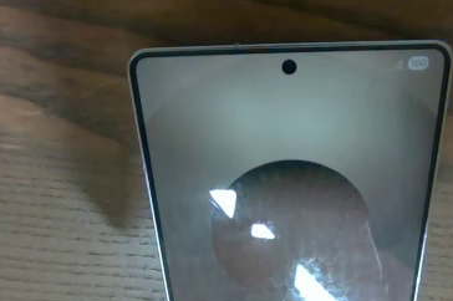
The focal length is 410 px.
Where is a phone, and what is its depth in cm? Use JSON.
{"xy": [289, 128], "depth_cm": 10.5}
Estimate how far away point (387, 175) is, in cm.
11.2
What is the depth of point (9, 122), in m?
0.11
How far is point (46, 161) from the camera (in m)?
0.12
